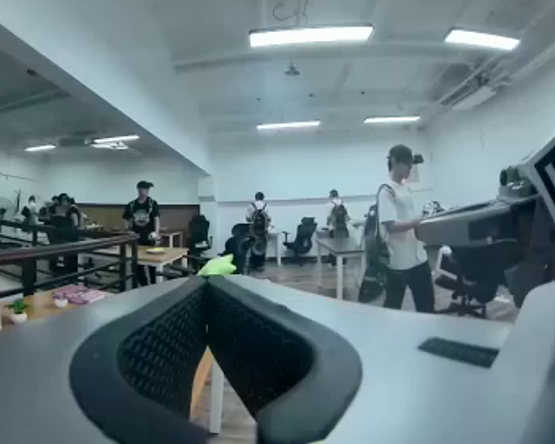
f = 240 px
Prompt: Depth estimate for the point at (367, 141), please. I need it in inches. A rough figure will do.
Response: 241 inches or so.

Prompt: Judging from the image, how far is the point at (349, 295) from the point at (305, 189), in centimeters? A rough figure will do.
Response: About 296 centimeters apart.

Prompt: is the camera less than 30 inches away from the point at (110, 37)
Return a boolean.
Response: False

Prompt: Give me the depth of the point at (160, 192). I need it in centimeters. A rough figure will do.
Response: Roughly 542 centimeters.

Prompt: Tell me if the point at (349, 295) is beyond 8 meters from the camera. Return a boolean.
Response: False

